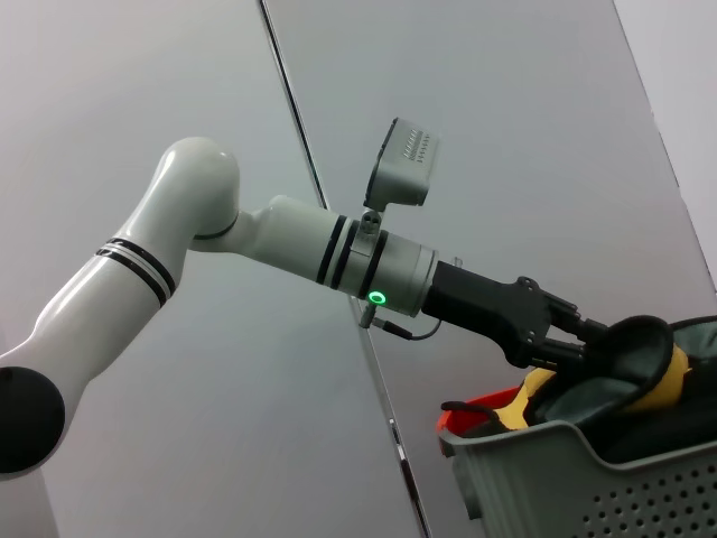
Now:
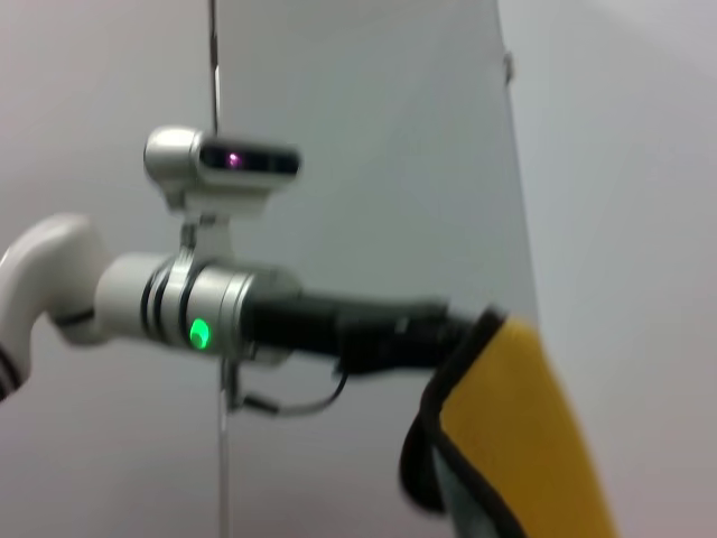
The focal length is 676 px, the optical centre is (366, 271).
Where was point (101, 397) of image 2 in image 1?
[231, 285]
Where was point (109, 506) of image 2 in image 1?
[267, 377]
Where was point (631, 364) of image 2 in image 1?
out of view
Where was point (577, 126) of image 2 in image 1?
out of view
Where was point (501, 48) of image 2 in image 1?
out of view
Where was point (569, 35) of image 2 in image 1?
out of view
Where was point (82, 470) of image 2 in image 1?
[235, 352]
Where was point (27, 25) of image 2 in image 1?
out of view
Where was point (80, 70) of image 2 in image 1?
out of view
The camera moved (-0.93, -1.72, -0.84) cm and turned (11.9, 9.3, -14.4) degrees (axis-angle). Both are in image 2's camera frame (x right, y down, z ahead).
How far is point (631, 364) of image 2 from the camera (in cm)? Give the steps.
Same point in image 1: out of view, so can't triangulate
Depth ≈ 74.9 cm
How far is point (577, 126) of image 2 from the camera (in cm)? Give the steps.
Same point in image 1: out of view, so can't triangulate
Depth ≈ 82.0 cm
